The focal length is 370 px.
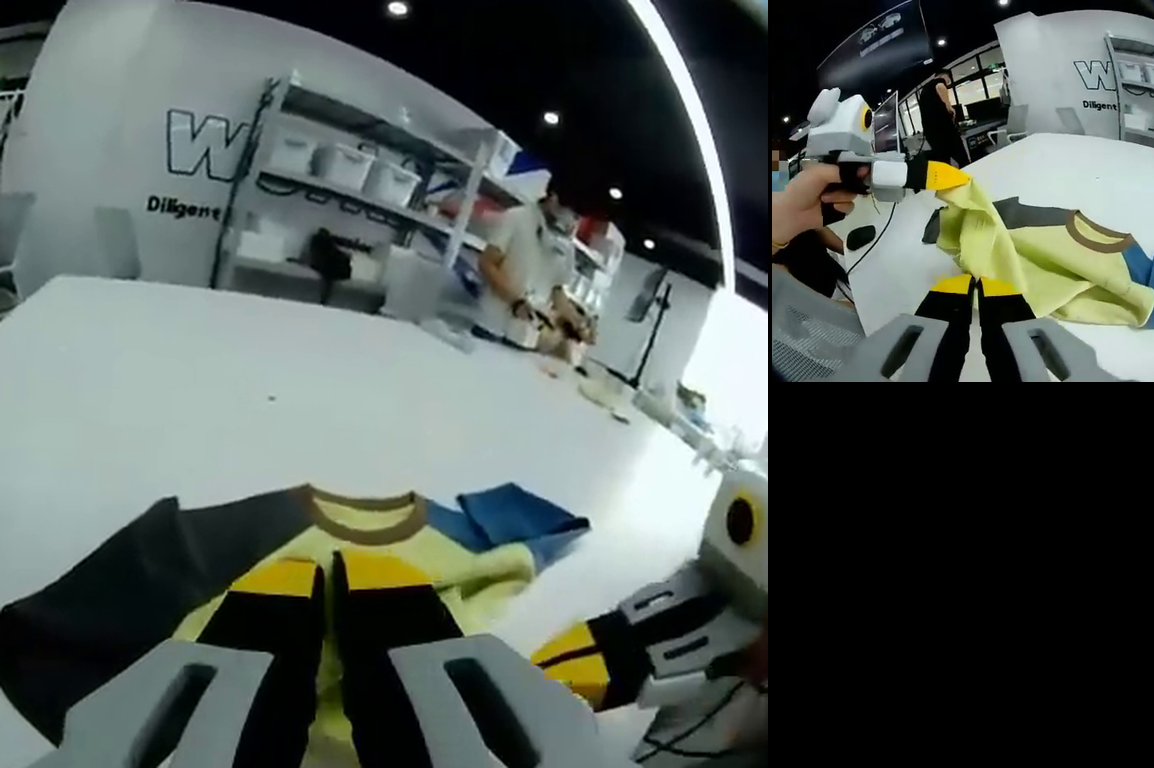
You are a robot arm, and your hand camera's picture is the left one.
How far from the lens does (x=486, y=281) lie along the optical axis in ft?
5.367

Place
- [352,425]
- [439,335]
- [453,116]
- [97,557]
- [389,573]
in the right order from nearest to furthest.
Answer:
[389,573]
[97,557]
[352,425]
[439,335]
[453,116]

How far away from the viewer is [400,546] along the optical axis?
12.33 inches

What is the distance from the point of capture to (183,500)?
10.64 inches

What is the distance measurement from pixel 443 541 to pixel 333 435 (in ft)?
0.639

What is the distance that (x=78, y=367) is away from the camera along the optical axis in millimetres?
370

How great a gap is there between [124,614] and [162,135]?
2.641m

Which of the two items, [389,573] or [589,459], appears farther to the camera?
[589,459]

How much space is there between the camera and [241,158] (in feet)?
6.748

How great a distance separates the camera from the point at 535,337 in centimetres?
155.5

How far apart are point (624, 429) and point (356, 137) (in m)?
2.639

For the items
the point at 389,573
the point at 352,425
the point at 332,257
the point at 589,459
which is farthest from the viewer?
the point at 332,257

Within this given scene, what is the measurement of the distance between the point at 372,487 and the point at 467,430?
0.278 meters

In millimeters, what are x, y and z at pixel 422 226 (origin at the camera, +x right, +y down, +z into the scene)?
(357, -1342, 2946)

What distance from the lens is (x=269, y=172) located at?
1.688m

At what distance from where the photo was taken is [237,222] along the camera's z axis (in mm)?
1765

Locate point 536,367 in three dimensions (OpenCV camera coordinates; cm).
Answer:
(64.9, -7.3, 146.5)

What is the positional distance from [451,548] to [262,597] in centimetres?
29.3

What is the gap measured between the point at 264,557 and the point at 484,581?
19.0 cm

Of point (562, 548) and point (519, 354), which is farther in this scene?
point (519, 354)

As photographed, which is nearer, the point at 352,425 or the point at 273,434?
the point at 273,434

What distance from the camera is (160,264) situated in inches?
81.39

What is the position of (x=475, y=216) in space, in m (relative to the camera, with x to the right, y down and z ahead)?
(0.841, -1.452, 2.917)
